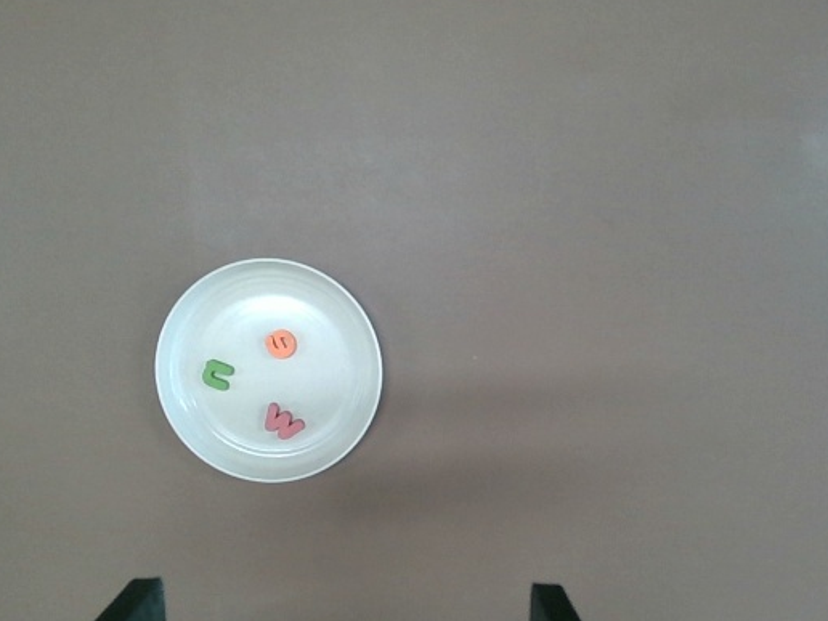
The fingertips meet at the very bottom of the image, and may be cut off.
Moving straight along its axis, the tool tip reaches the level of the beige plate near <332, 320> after 39.8 cm.
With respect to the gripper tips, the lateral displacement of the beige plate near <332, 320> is 4.0 cm to the left.
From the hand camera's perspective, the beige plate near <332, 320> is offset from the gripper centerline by 5.8 cm up.
